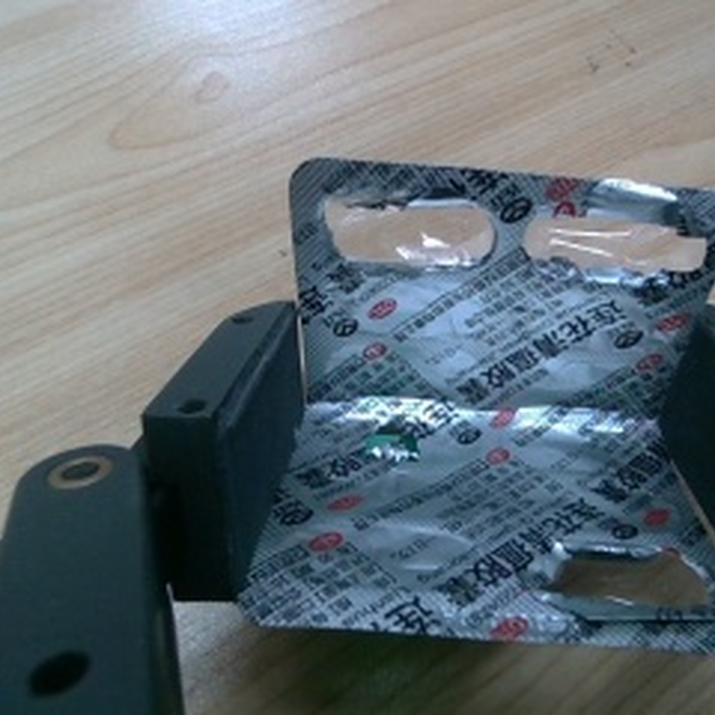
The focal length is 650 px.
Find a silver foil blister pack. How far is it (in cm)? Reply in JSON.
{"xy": [501, 290], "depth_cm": 8.7}
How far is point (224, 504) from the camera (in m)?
0.065
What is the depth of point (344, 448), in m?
0.085
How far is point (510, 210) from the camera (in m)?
0.085
